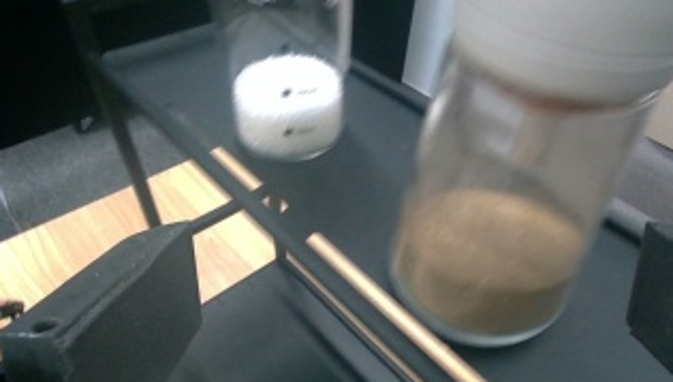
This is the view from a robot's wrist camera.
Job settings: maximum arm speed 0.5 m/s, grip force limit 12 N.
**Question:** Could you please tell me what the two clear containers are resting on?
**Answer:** The two clear containers are resting on a dark shelf.

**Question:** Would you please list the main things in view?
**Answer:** Two clear jars with contents, a dark shelf with a rail, gripper fingers, a light wooden surface

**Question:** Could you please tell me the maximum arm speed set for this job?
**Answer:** The maximum arm speed set for this job is 0.5 m/s.

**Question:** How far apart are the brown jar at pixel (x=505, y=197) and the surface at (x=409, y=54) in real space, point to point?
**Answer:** 1.777 m

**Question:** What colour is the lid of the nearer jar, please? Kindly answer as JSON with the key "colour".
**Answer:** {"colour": "white"}

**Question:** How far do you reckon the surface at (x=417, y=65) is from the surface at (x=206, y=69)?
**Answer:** 1.628 m

